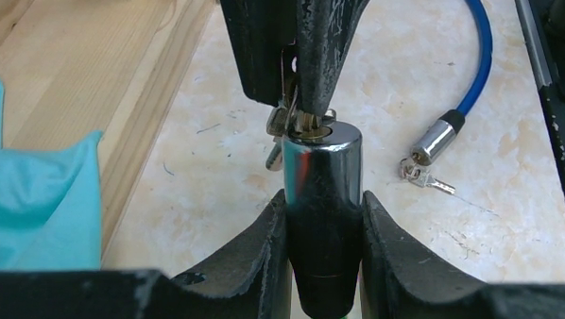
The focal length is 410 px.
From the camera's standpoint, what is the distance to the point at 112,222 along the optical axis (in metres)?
0.368

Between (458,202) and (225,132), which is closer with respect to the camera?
(458,202)

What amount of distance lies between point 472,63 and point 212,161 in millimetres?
288

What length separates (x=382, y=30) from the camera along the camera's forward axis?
1.470 ft

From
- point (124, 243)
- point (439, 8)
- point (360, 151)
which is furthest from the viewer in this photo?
point (439, 8)

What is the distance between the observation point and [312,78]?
0.091 m

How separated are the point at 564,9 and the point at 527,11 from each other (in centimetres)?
5.7

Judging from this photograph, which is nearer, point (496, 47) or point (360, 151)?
point (360, 151)

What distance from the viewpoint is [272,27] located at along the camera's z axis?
0.090 metres

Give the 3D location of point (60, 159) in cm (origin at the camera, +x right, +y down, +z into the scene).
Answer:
(-19.5, 0.0, 38.4)

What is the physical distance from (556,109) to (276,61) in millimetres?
389

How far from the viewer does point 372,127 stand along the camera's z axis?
0.391 metres

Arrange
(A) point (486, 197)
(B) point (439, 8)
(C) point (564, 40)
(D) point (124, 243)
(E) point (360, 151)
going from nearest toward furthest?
(E) point (360, 151)
(A) point (486, 197)
(D) point (124, 243)
(C) point (564, 40)
(B) point (439, 8)

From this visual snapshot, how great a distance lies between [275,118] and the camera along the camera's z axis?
0.107 metres

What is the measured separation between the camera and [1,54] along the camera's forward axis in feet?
1.594

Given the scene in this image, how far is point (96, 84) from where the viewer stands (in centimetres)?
45.0

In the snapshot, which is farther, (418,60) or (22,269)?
(418,60)

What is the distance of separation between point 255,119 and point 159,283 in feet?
1.245

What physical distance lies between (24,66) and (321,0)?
49.4 centimetres

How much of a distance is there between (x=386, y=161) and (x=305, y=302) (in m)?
0.271

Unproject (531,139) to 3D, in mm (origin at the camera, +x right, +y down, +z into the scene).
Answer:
(237, -19, 364)

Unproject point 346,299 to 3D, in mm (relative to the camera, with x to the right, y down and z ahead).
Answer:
(19, 41, 119)

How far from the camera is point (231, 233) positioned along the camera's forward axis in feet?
1.178
